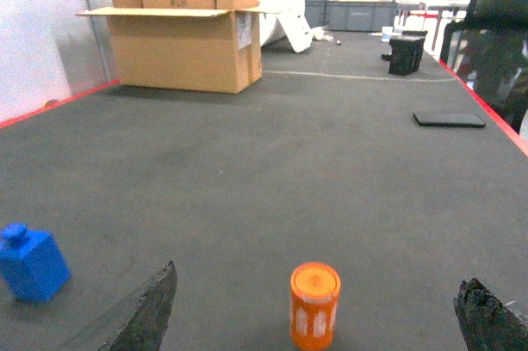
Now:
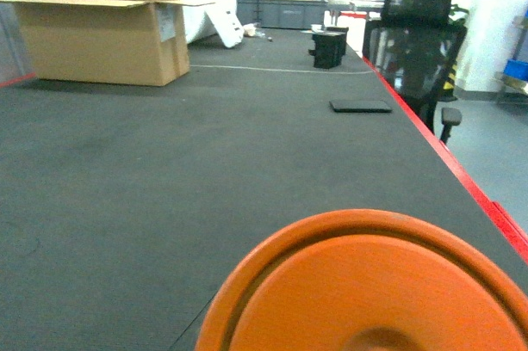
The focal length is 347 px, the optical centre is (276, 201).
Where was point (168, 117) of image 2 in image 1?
[245, 127]
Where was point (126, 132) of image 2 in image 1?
[206, 143]
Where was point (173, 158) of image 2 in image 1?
[255, 173]
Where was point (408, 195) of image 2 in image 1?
[522, 231]
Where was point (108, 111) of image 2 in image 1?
[188, 119]
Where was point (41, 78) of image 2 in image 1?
[125, 84]
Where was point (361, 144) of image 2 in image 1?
[455, 164]
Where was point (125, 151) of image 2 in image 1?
[207, 163]
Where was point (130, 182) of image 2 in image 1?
[215, 198]
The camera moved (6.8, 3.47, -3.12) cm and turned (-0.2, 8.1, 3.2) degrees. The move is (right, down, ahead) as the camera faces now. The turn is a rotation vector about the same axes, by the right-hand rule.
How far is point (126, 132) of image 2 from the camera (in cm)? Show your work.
Same point in image 1: (206, 143)
Lens distortion: small
Corrected for the turn = (206, 143) rotated by (0.2, -8.1, -3.2) degrees = (150, 145)
Shift in x = 150 − 126 = 24 px
Pixels from centre = 150 − 276 = -126 px
Depth = (focal length × move right − pixels from centre × move ahead) / shift = (347 × 6.8 − (-126) × (-3.12)) / 24 = (2359.6 − 393.12) / 24 = 1966.48 / 24 = 81.9 cm
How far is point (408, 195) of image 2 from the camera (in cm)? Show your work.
Same point in image 1: (522, 231)
Lens distortion: small
Corrected for the turn = (522, 231) rotated by (0.2, -8.1, -3.2) degrees = (456, 216)
Shift in x = 456 − 408 = 48 px
Pixels from centre = 456 − 276 = 180 px
Depth = (focal length × move right − pixels from centre × move ahead) / shift = (347 × 6.8 − 180 × (-3.12)) / 48 = (2359.6 − (-561.6)) / 48 = 2921.2 / 48 = 60.9 cm
